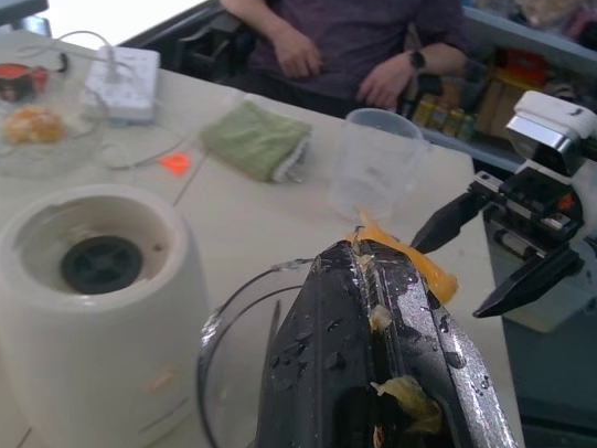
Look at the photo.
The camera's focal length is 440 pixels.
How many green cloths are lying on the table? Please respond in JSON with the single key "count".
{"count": 1}
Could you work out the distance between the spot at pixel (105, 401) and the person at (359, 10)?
100.9 cm
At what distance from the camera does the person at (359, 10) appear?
102.0 cm
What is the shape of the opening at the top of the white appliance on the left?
The opening at the top of the white appliance is round.
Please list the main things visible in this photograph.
The photograph shows a table with a white appliance base, a folded cloth, clear containers, a white power strip and pieces of orange food, along with black robotic grippers and a seated person.
